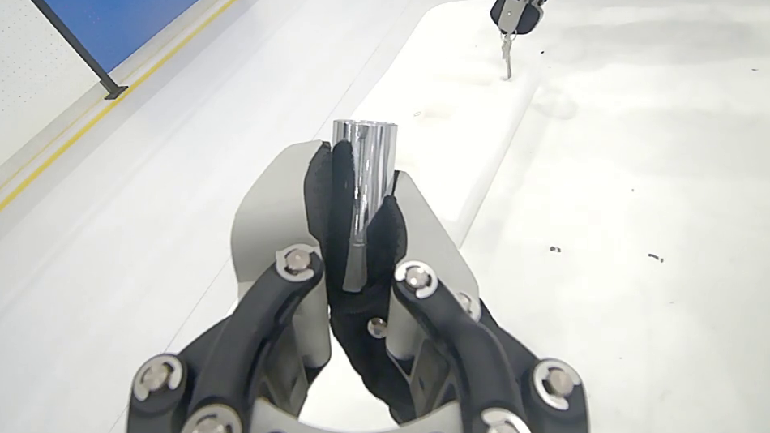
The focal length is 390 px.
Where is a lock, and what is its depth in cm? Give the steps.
Position in the image: (366, 140)
Edges: (354, 291), (365, 120)
Span in pixels = √((365 - 354)² + (291 - 120)²) = 171 px
True span ≈ 5.2 cm
Distance from the camera = focal length × true span / span in pixels = 390 × 5.2 / 171 = 11.9 cm
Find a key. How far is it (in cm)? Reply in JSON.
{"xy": [506, 57], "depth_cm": 50.1}
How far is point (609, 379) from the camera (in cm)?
28.4
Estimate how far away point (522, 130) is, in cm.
48.6
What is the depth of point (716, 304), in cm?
29.2
